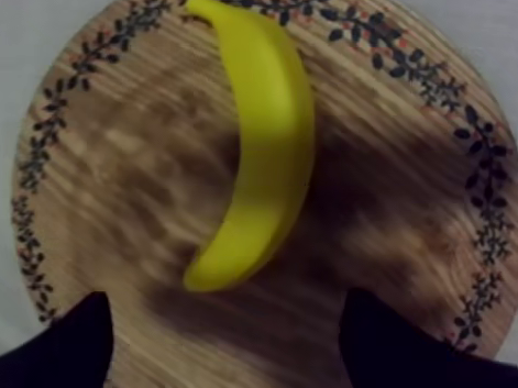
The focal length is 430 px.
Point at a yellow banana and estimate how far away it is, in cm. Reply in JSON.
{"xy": [261, 140], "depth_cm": 19.6}
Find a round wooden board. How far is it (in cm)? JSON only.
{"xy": [123, 195], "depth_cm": 26.3}
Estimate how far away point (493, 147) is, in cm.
17.7
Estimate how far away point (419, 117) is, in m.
0.189
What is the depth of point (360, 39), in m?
0.192
